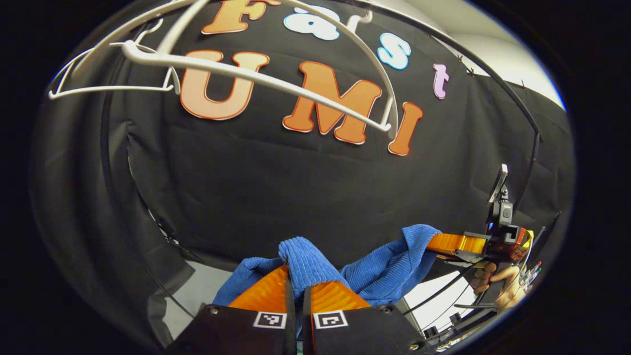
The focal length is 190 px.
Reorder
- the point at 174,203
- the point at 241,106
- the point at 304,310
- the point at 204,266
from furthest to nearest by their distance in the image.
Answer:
the point at 204,266 > the point at 174,203 > the point at 241,106 > the point at 304,310

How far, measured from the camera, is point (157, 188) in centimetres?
61.8

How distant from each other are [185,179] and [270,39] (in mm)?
700

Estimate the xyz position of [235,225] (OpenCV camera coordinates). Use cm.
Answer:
(-36.1, 25.0, 74.8)

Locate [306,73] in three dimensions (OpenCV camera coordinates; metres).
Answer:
(-0.023, -0.404, 0.536)

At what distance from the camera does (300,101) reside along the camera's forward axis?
579 mm

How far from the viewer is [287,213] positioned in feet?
2.524

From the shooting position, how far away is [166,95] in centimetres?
45.6

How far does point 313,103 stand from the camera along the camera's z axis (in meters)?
0.594

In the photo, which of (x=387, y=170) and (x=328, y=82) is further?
(x=387, y=170)

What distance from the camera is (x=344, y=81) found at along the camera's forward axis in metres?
0.592

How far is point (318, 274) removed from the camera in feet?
0.368

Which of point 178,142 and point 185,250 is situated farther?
point 185,250

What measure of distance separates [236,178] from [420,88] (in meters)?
0.940

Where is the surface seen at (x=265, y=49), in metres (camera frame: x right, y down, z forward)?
(-0.160, -0.493, 0.459)

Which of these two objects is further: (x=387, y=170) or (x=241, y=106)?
(x=387, y=170)

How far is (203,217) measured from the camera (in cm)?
70.5

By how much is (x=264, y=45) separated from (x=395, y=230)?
1.204 m

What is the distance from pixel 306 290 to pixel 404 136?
0.818m

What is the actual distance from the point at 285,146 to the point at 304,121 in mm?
123

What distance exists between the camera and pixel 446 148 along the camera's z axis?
763 millimetres

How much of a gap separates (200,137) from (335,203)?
25.16 inches

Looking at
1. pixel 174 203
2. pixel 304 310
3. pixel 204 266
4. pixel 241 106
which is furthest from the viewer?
pixel 204 266
